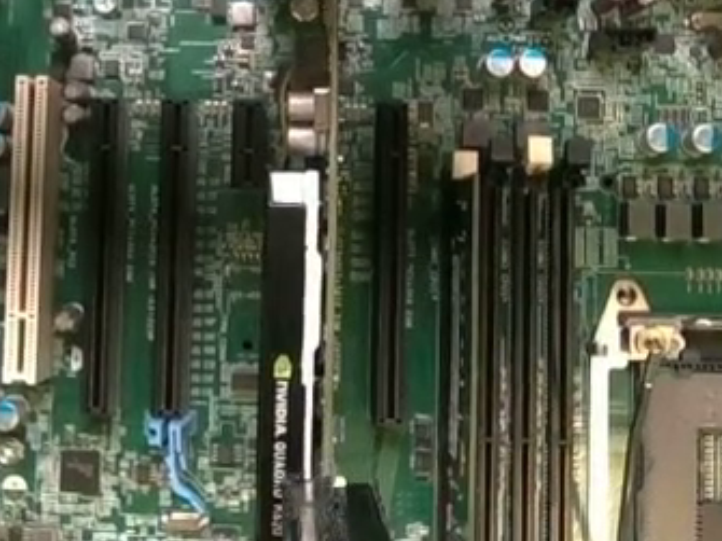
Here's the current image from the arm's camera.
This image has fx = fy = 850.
depth reading for the surface at (123, 466)	242 millimeters.
distance camera to the surface at (617, 307)	251 millimeters.
the surface at (173, 188) camera depth	240 millimeters.
est. distance the surface at (145, 516) to the surface at (173, 188)	94 millimeters.
depth to the surface at (399, 501)	248 millimeters.
the surface at (393, 177) z-depth	243 millimeters.
